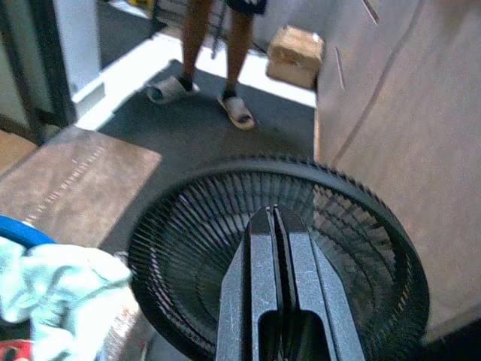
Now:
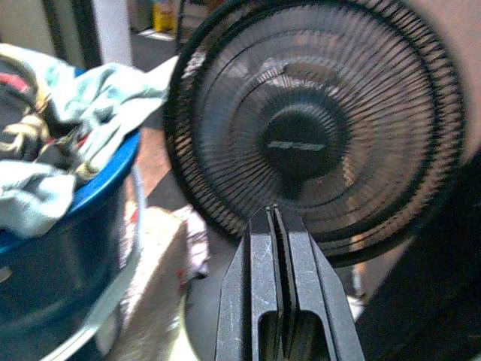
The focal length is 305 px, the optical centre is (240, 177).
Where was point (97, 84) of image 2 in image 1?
[48, 282]
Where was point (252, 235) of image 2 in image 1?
on the gripper
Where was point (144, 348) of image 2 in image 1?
out of view
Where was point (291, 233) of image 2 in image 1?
on the gripper
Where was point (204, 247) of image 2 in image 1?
hidden
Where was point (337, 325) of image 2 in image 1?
on the gripper
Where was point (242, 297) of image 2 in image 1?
on the gripper
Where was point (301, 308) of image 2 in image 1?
on the gripper
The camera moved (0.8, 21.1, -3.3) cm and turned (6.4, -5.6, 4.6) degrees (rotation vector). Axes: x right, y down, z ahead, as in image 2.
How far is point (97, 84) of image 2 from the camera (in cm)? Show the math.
Match in image 1: (48, 282)
Lens distortion: small
Without the rotation = (48, 282) rotated by (-6.4, 5.6, -4.6) degrees = (90, 329)
Parallax in y = 329 - 84 = 245 px
Pixels from centre = 329 - 177 = 152 px
Depth = (focal length * move down - pixels from centre * move ahead) / parallax = (305 * 21.1 - 152 * (-3.3)) / 245 = (6435.5 - (-501.6)) / 245 = 6937.1 / 245 = 28.3 cm
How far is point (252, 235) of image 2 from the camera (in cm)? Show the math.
Match in image 1: it moves with the camera, so can't triangulate
Depth ≈ 8.7 cm
